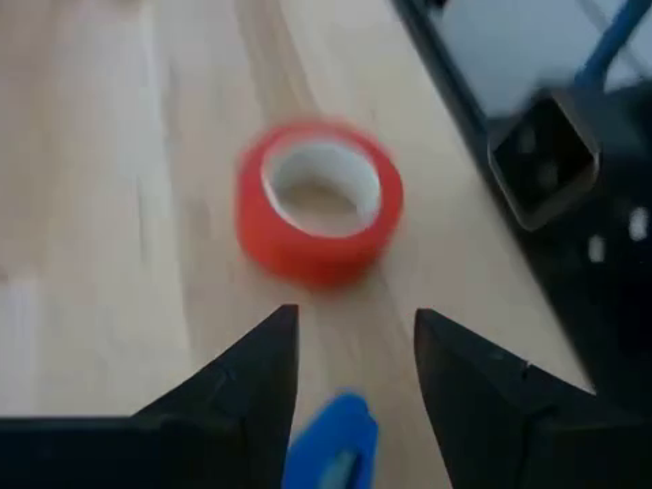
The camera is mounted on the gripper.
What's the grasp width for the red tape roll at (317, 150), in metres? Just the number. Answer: 0.059
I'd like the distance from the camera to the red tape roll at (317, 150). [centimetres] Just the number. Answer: 17.0
